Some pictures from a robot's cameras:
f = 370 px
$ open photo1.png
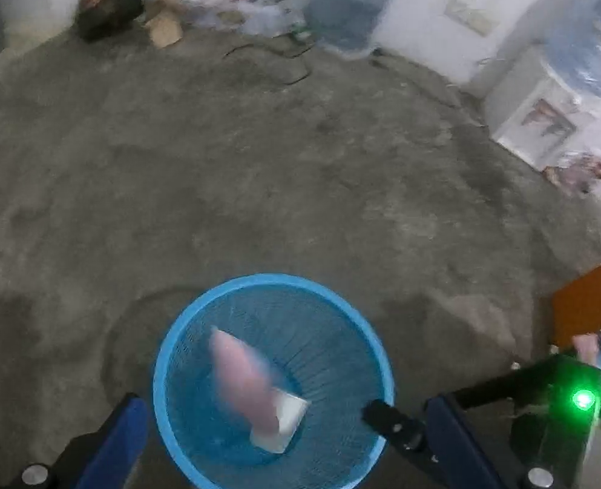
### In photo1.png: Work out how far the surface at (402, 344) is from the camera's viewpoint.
64.4 centimetres

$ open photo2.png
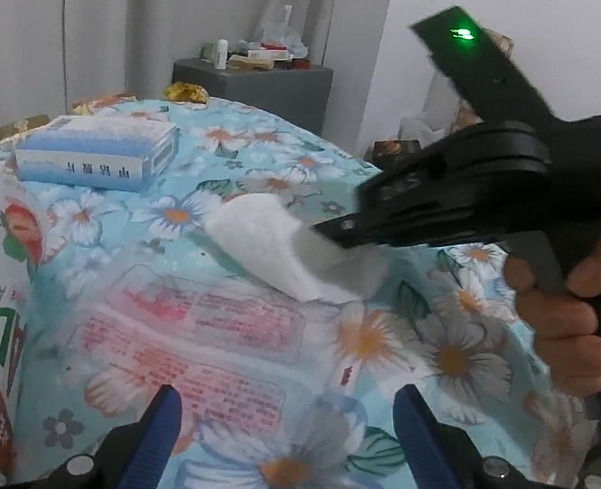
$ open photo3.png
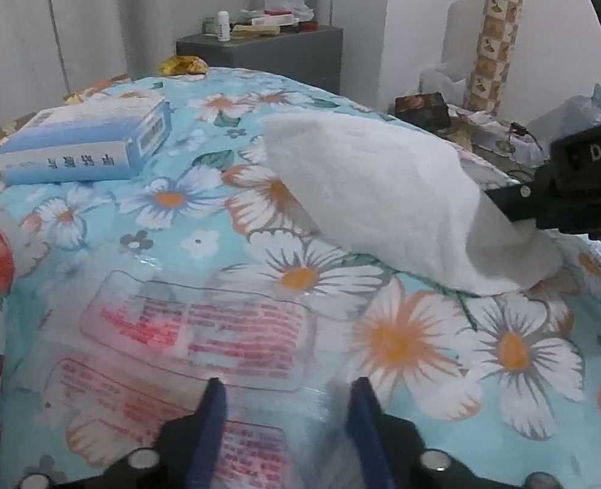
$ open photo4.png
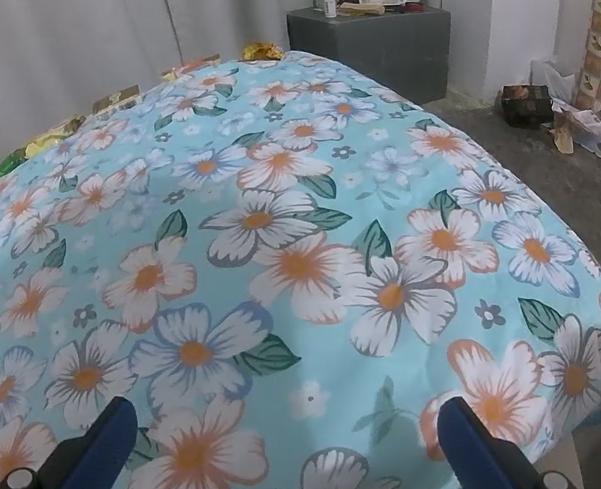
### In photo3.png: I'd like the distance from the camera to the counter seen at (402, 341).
13.9 centimetres

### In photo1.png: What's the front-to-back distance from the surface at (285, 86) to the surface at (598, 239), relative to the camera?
25.7 centimetres

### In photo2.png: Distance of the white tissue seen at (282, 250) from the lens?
19.5 centimetres

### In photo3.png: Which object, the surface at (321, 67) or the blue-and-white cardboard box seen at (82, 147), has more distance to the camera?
The surface at (321, 67)

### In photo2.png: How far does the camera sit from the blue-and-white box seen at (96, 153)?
24.7 centimetres

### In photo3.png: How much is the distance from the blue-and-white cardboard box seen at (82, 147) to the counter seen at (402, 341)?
22.4 centimetres

